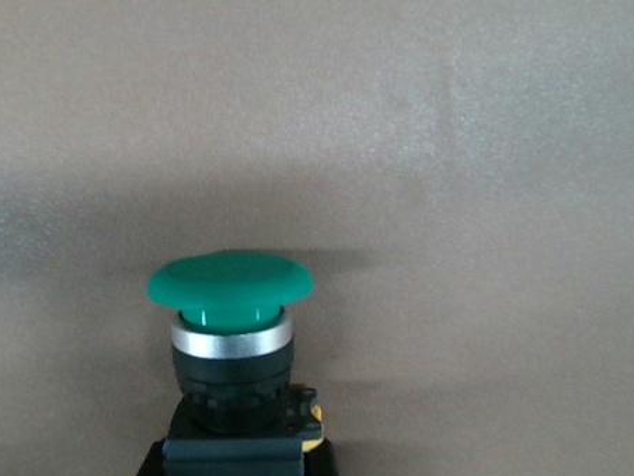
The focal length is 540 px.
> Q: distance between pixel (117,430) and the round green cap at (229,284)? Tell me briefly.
The estimated distance from the round green cap at (229,284) to pixel (117,430) is 6 cm.
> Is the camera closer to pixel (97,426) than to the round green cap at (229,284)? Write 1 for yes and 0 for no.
0
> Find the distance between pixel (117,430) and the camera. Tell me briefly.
Pixel (117,430) appears at a camera distance of 15 cm.
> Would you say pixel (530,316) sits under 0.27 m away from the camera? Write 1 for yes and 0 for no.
1
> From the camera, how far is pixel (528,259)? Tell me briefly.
The camera sees pixel (528,259) at a depth of 15 cm.
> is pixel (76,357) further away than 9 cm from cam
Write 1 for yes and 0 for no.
1
